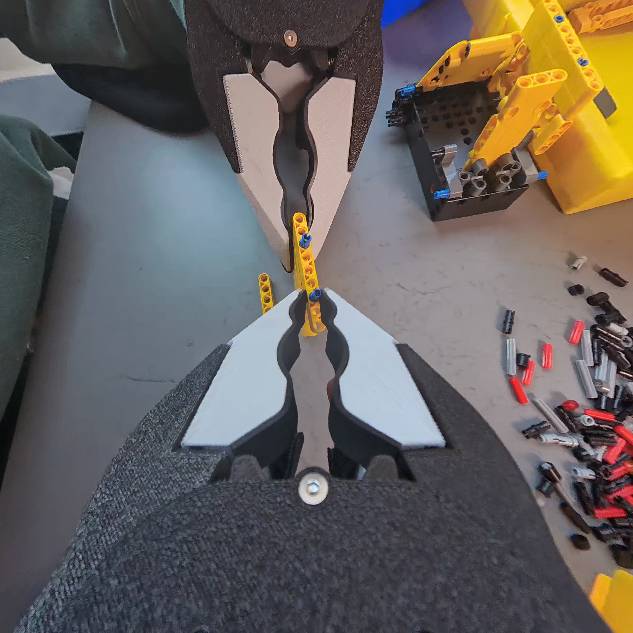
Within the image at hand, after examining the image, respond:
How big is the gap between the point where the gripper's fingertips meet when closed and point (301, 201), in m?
0.096

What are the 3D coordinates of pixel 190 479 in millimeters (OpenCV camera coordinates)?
(-27, 35, 56)

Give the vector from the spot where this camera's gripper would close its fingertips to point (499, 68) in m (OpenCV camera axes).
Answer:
(0.126, -0.157, 0.031)

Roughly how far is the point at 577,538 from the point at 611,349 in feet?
0.367

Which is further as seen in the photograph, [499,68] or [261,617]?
[499,68]

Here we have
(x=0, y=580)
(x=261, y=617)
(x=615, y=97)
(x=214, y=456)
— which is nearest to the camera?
(x=261, y=617)

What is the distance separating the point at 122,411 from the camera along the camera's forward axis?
179 millimetres

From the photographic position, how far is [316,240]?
0.169 metres

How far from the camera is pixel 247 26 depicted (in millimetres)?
115

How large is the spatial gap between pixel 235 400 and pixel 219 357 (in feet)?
0.066

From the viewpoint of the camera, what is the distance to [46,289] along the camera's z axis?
0.201m

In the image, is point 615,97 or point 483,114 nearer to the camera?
point 483,114

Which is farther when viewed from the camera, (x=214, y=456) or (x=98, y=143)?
(x=98, y=143)

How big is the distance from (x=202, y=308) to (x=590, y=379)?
0.260 m

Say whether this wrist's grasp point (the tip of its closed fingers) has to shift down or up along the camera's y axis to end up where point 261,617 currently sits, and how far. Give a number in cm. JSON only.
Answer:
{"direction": "down", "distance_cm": 5.7}

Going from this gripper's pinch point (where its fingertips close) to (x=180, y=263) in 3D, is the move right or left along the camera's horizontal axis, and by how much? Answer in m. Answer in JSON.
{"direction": "left", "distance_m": 0.104}

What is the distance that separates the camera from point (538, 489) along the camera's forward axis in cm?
15.5

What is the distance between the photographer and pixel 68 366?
0.614 feet

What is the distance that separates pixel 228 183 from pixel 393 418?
0.219 meters

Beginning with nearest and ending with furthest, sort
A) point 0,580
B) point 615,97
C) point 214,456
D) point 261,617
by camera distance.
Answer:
point 261,617 → point 214,456 → point 0,580 → point 615,97

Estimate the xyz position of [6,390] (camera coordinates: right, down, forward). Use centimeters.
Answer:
(-18.2, 4.4, 15.6)

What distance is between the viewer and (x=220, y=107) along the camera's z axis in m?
0.130

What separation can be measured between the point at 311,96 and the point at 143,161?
6.73 inches

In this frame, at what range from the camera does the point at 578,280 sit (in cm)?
18.6

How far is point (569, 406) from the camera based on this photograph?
0.533 feet

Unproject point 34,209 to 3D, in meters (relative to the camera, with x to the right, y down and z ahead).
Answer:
(-0.189, -0.071, 0.178)

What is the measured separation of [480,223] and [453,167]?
0.050 m
